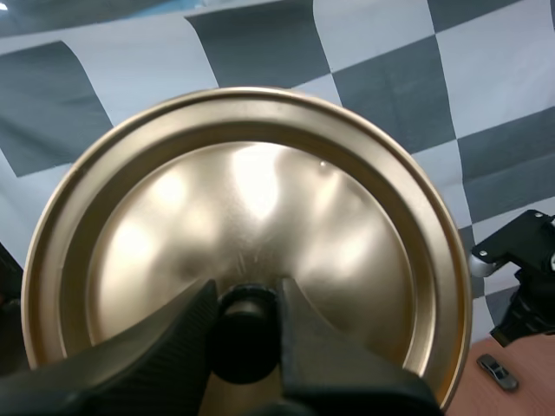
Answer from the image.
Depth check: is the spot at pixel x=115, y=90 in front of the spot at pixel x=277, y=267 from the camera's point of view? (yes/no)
no

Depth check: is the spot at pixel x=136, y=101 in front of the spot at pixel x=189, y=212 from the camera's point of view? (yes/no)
no

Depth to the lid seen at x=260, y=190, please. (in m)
0.151 m

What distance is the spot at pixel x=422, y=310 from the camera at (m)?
0.150 m

